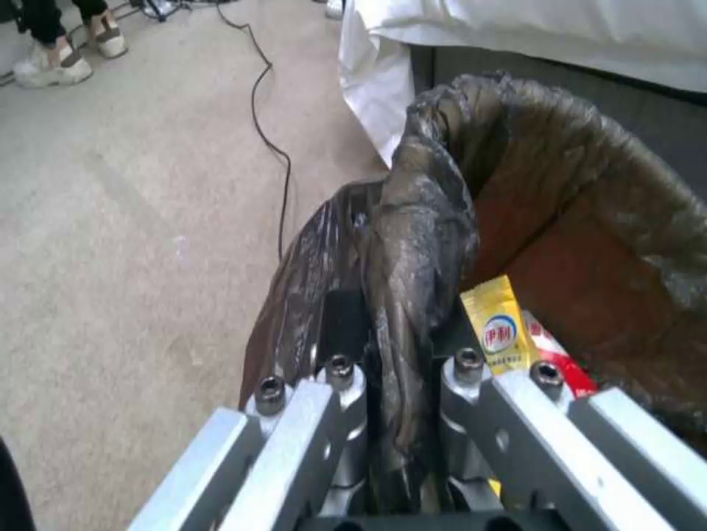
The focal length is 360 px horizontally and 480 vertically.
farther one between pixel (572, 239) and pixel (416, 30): pixel (416, 30)
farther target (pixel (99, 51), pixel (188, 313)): pixel (99, 51)
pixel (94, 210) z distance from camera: 880 millimeters
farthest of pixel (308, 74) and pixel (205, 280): pixel (308, 74)
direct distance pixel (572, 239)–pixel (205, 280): 674 millimeters
